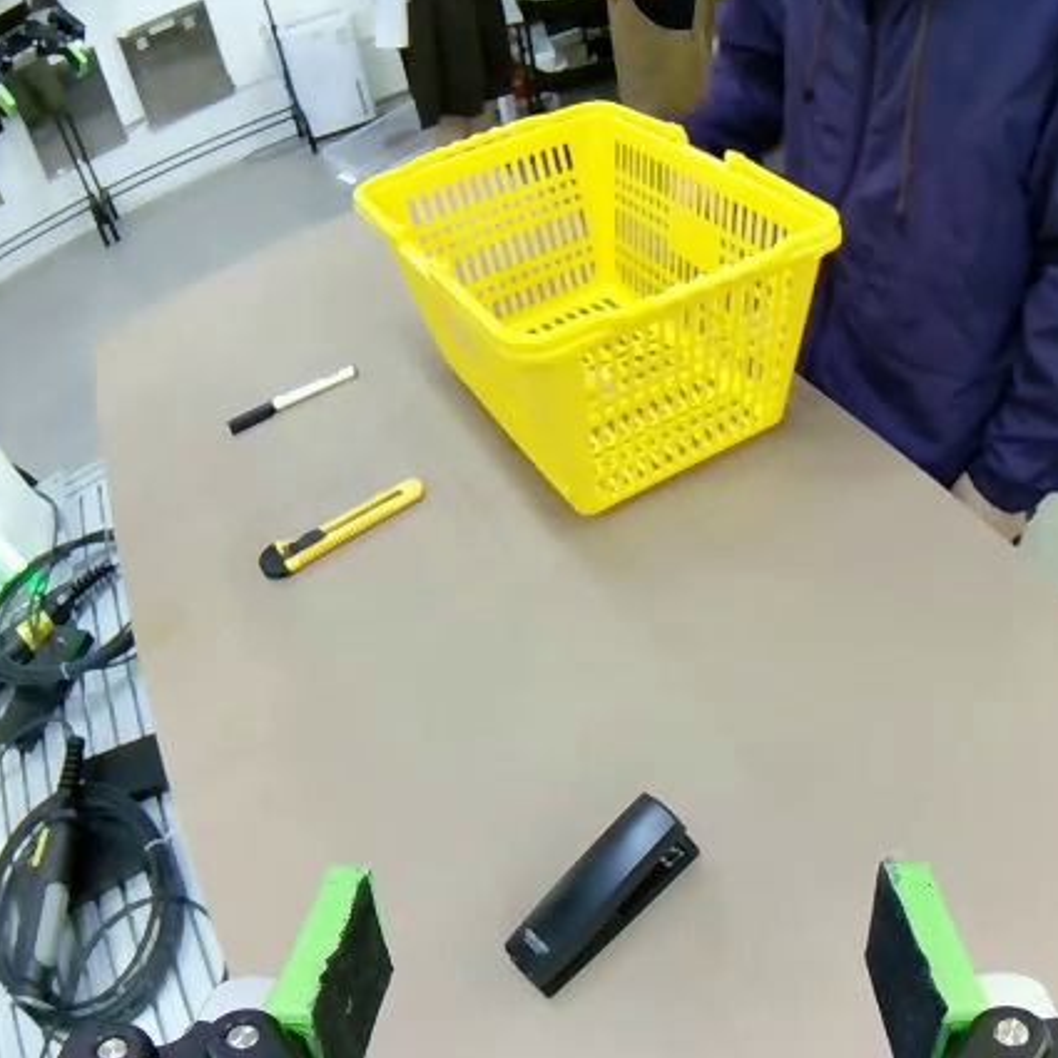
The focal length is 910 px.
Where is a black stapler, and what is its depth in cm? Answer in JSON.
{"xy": [646, 850], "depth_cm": 45.3}
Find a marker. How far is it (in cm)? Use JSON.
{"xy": [275, 407], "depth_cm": 82.0}
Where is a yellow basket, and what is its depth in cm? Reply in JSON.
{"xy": [611, 282], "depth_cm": 85.5}
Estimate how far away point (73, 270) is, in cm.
321.9
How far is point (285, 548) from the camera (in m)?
0.680
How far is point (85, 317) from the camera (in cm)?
288.2
